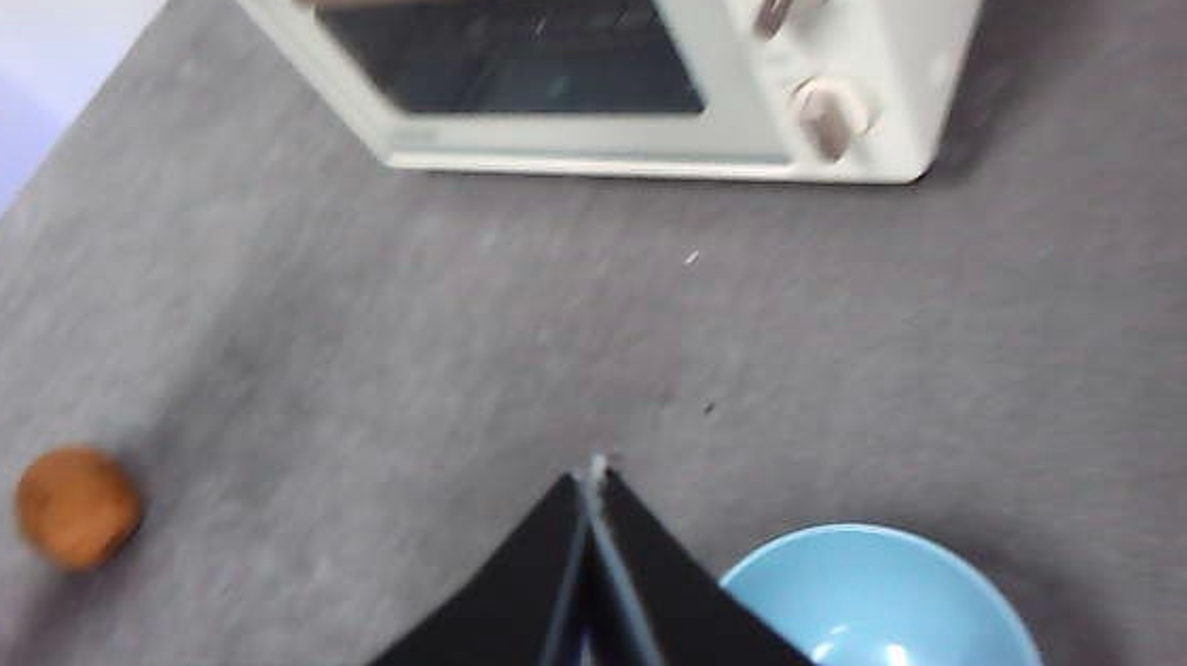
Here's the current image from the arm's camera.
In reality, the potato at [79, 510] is 7 centimeters wide.
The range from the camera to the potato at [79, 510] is 54 centimeters.
